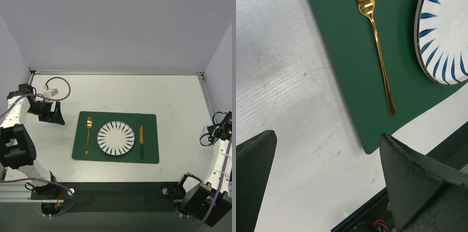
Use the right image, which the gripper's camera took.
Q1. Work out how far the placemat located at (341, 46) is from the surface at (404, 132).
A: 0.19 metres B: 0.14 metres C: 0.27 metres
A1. A

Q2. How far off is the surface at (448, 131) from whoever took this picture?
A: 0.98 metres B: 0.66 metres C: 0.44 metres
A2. C

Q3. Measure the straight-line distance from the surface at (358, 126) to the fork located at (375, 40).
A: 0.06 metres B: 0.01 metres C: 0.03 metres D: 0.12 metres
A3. D

